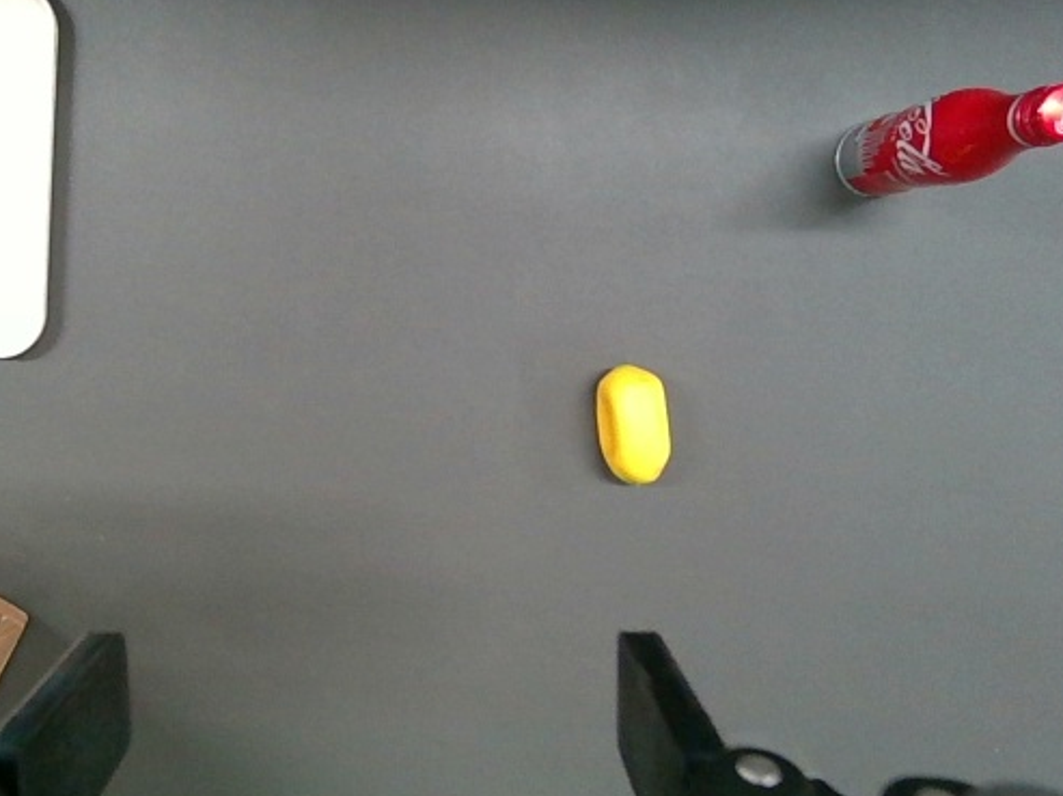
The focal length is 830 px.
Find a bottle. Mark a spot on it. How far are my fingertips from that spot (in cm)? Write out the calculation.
Where the fingertips would meet: at (362, 649), depth ~ 15.5 cm
Bottle: at (958, 136), depth ~ 44.0 cm
Ahead = object depth - fingertip depth = 44.0 - 15.5 = 28.5 cm
Right of the fingertips ~ 30.1 cm
Down from the fingertips ~ -17.5 cm
Total distance = sqrt(ahead**2 + right**2 + down**2) = sqrt(28.5**2 + 30.1**2 + (-17.5)**2) = 45.0 cm
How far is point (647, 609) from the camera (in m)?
0.606
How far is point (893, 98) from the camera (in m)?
0.563
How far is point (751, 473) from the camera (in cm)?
59.3
